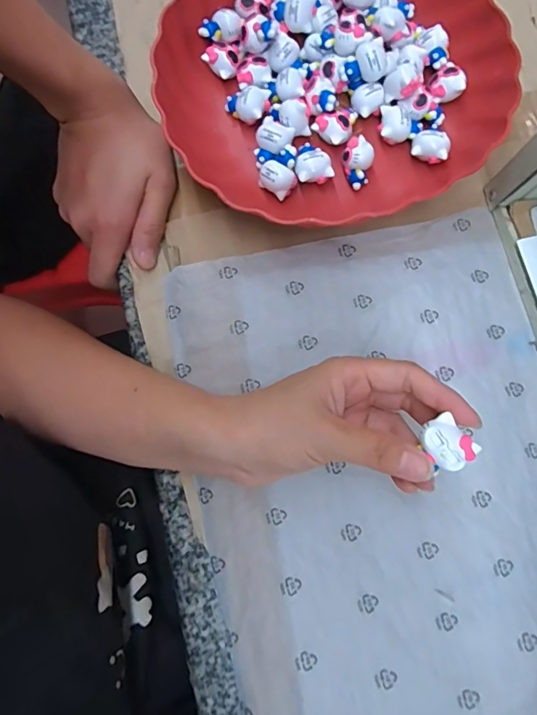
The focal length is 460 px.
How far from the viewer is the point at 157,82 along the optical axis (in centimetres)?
28.1

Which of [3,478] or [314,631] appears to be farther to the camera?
[314,631]

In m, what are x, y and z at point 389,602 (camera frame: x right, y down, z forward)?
(0.072, 0.139, 0.289)

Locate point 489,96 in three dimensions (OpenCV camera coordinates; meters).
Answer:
(0.157, -0.186, 0.293)

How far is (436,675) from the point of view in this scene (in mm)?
286

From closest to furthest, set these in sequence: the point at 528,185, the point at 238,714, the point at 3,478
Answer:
the point at 3,478
the point at 528,185
the point at 238,714

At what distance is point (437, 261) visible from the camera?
12.05 inches

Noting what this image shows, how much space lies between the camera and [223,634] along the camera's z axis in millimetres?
300

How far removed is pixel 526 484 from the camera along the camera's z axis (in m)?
0.296

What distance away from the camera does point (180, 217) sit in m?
0.320

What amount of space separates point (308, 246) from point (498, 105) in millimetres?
160

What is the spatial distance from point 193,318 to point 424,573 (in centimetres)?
20.9

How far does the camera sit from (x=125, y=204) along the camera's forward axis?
29.8 centimetres

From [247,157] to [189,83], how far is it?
6.7 cm

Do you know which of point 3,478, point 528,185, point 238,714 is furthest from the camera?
point 238,714

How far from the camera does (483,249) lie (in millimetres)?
305

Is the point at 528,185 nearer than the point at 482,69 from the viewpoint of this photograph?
Yes

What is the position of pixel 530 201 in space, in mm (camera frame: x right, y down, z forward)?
(178, -108, 291)

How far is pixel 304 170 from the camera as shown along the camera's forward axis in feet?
0.979

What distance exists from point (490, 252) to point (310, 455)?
195mm

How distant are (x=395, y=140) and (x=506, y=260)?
0.381ft

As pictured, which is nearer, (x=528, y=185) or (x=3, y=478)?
(x=3, y=478)

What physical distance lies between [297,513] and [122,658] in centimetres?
12.3
